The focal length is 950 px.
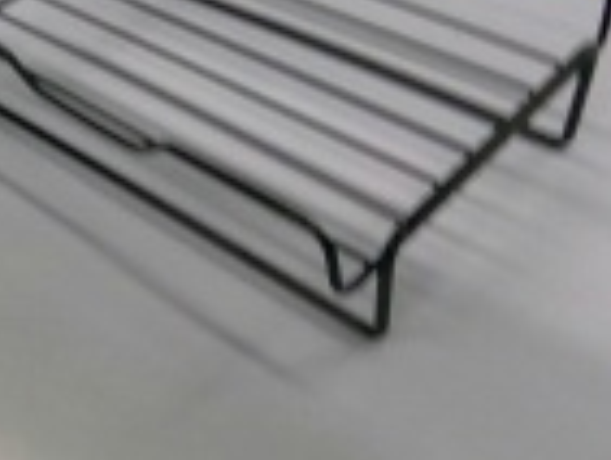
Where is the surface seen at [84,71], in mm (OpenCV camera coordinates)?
(-91, -66, 382)

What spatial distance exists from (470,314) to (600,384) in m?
0.039

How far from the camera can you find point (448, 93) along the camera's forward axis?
367mm

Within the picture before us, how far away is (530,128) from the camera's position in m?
0.348

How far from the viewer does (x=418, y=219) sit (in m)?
0.269

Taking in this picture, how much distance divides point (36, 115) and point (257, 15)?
104mm

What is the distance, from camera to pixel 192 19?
1.337 feet

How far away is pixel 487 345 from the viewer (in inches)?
11.22

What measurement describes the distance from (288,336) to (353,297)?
25mm

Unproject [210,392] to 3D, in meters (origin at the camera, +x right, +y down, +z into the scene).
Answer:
(-0.028, 0.047, 0.271)

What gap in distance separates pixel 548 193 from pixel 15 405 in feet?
0.607

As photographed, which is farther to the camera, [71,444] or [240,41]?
[240,41]

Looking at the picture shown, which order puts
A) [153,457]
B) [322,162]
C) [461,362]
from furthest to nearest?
[322,162]
[461,362]
[153,457]

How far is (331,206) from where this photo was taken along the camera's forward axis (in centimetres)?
32.5

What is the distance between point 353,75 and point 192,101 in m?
0.063

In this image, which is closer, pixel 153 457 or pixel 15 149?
pixel 153 457

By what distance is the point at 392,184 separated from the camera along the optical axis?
33.3 centimetres

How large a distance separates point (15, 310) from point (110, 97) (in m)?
0.111

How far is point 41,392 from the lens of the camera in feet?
0.884

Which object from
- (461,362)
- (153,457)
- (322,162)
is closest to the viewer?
(153,457)

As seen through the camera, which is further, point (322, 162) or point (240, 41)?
point (240, 41)

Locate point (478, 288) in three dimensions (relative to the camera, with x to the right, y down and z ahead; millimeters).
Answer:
(50, 18, 300)

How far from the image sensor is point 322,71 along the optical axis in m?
0.379
